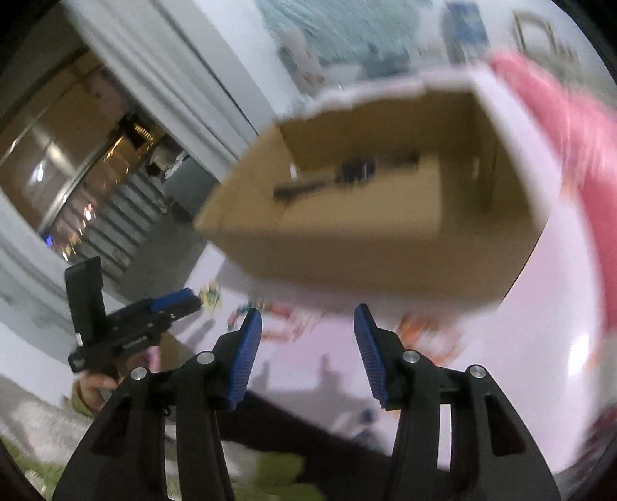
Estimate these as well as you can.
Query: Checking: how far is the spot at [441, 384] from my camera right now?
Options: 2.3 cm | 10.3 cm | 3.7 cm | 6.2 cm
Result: 6.2 cm
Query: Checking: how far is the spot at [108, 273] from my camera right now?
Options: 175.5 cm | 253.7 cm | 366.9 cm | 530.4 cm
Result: 175.5 cm
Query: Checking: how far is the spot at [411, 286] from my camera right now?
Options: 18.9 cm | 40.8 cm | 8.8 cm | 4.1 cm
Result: 18.9 cm
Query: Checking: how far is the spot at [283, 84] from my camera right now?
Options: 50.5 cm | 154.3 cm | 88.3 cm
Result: 154.3 cm
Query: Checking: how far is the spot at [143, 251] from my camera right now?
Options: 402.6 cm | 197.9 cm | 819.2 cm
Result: 197.9 cm
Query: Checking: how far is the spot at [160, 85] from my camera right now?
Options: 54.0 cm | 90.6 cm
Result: 90.6 cm
